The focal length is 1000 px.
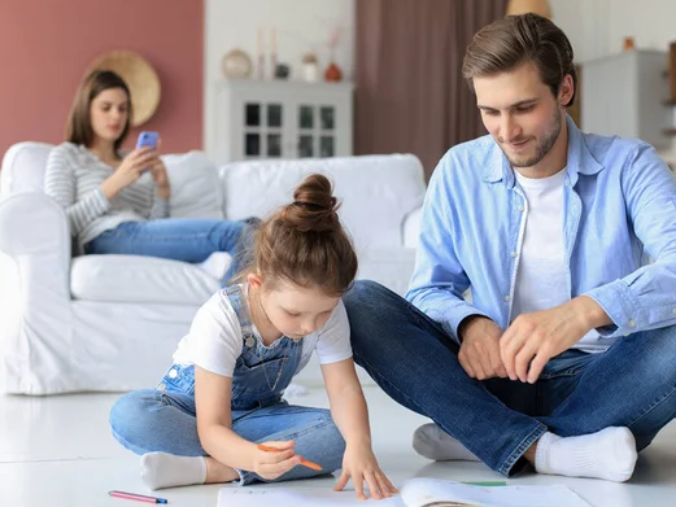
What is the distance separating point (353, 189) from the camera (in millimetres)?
3771

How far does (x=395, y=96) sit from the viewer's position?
6.68 metres

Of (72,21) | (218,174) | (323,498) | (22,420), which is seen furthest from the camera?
(72,21)

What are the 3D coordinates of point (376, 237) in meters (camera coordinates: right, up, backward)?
(0.15, 0.06, -3.73)

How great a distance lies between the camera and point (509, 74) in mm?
1637

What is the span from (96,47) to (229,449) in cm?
503

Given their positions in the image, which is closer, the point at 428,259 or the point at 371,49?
the point at 428,259

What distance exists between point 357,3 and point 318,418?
17.4 ft

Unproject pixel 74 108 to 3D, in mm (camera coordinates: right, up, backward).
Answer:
(-896, 495, -3415)

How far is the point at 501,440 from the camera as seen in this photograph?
1681 mm

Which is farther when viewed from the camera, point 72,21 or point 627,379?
point 72,21

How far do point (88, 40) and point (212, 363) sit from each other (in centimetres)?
497

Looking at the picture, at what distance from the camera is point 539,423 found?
1.69 meters

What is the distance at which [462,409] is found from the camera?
1.68 metres

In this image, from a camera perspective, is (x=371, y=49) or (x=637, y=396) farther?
(x=371, y=49)

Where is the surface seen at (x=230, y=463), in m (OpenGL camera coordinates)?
(-0.17, -0.33, -1.57)

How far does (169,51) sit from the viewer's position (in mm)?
6276

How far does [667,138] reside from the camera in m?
6.31

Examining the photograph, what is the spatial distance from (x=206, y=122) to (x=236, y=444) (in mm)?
5016

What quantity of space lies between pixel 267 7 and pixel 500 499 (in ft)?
17.9

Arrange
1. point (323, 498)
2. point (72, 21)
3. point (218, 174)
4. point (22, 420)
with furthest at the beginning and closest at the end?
point (72, 21), point (218, 174), point (22, 420), point (323, 498)

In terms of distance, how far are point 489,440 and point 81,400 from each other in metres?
1.46

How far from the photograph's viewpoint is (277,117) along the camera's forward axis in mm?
6251
